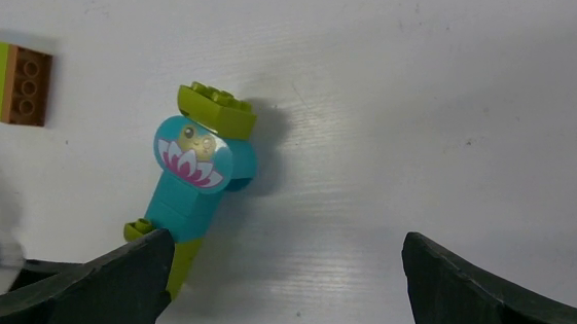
Should the camera pan left to bring the lime green brick near (0, 48) to the centre of the shot?
A. yes
B. no
A

To guide a person at the camera from the lime green lego near (215, 109) to the lime green brick near (0, 48), do I say go left or right?
A. left
B. right
A

If fog creeps into the image from the top edge, which of the lime green lego near (215, 109) or the lime green brick near (0, 48) is swallowed first?
A. the lime green brick
B. the lime green lego
A

